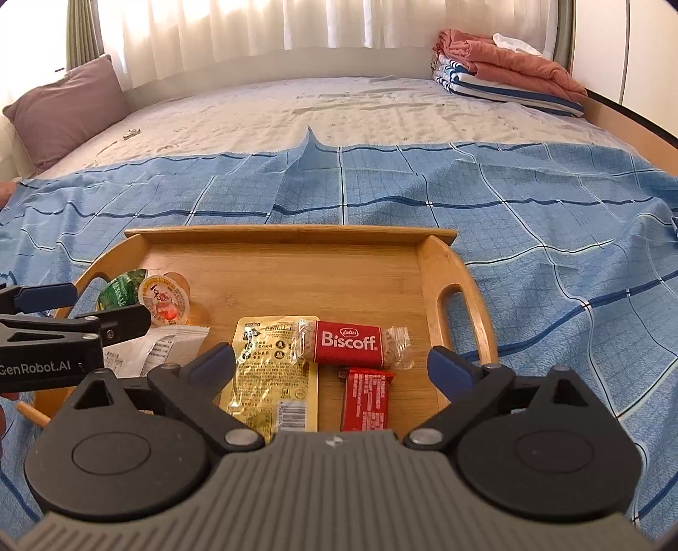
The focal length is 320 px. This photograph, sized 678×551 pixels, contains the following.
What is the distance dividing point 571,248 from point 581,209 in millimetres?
127

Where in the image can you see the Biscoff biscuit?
[349,341]

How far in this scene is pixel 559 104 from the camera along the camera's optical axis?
80.7 centimetres

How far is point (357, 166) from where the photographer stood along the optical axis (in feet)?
1.476

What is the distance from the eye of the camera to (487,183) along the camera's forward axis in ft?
1.333

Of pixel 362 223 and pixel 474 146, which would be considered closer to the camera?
pixel 362 223

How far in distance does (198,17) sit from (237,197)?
4.270ft

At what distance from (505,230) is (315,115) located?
57.3cm

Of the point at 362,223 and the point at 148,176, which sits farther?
the point at 148,176

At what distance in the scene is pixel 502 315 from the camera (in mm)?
233

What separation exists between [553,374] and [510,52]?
1157 millimetres

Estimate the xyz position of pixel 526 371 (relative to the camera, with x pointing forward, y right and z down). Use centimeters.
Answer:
(18.8, 13.5, 7.2)

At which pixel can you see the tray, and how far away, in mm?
[292,237], 310 mm

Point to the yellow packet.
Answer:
(271,373)

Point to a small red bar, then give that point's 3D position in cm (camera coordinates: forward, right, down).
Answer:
(366,398), at (17.6, 1.8, 7.6)

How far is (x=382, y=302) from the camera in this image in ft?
0.837

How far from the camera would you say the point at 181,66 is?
3.737 feet

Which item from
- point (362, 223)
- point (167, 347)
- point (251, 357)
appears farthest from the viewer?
point (362, 223)

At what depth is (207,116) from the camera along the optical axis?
835 millimetres

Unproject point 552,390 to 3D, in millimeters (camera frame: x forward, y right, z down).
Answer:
(65, 58, 32)

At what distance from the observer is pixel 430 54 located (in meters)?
1.113
